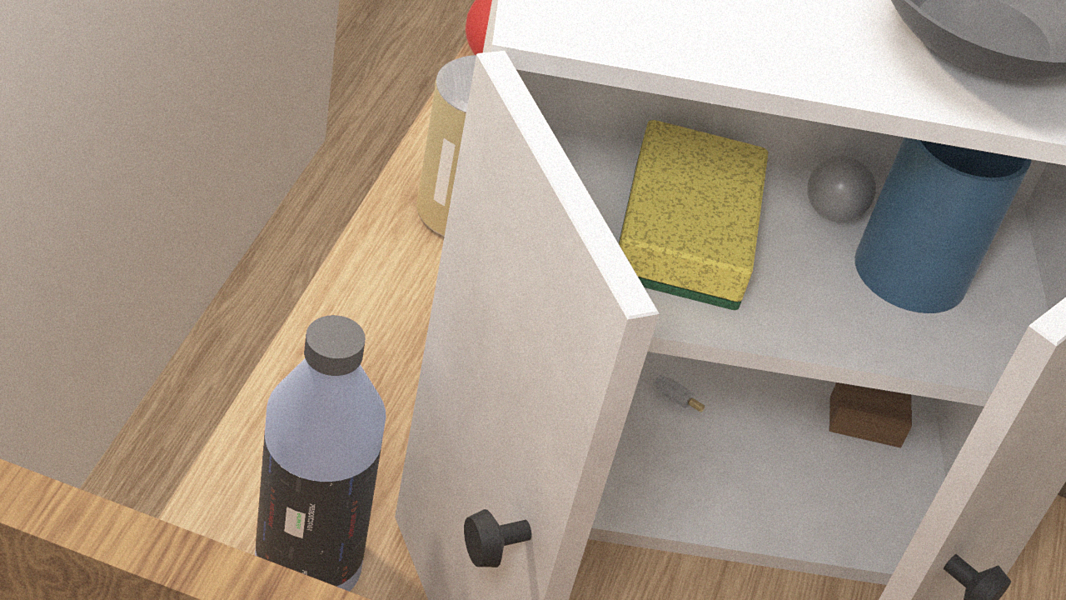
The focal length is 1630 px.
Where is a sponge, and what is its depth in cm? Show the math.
Position in the image: (694, 214)
Edges: (629, 198), (757, 230)
Apparent span = √((757 - 629)² + (230 - 198)²) = 132 px
Physical span ≈ 7.3 cm
Depth = focal length · physical span / apparent span = 1630 · 7.3 / 132 = 90.1 cm
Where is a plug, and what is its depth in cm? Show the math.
Position in the image: (678, 392)
Edges: (656, 379), (703, 409)
Apparent span = √((703 - 656)² + (409 - 379)²) = 56 px
Physical span ≈ 3.6 cm
Depth = focal length · physical span / apparent span = 1630 · 3.6 / 56 = 104.8 cm
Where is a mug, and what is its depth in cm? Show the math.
Position in the image: (935, 222)
Edges: (878, 196), (989, 243)
Apparent span = √((989 - 878)² + (243 - 196)²) = 121 px
Physical span ≈ 6.5 cm
Depth = focal length · physical span / apparent span = 1630 · 6.5 / 121 = 87.6 cm
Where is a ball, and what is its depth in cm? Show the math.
Position in the image: (841, 188)
Edges: (807, 188), (875, 188)
Apparent span = 875 - 807 = 68 px
Physical span ≈ 3.9 cm
Depth = focal length · physical span / apparent span = 1630 · 3.9 / 68 = 93.5 cm
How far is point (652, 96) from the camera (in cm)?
97.0
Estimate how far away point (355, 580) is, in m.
0.947
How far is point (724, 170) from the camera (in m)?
0.939
